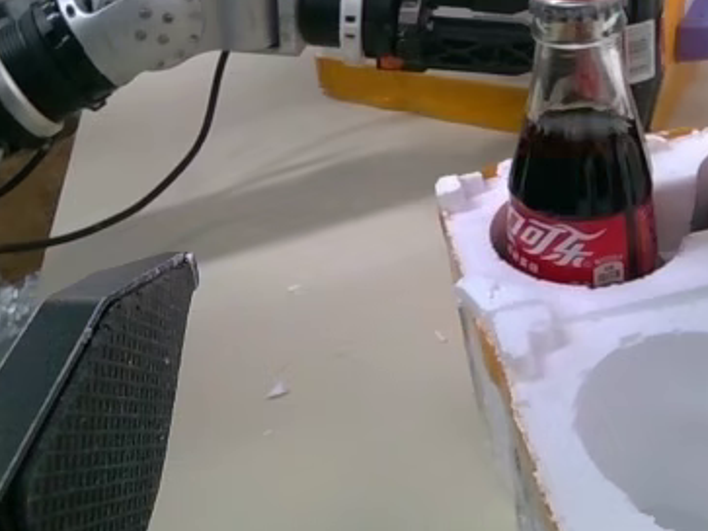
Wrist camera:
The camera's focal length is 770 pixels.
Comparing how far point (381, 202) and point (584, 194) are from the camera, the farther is point (381, 202).
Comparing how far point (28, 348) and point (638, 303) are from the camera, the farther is point (638, 303).
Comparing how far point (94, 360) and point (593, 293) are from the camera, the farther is point (593, 293).
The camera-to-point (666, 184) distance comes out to 28 centimeters.
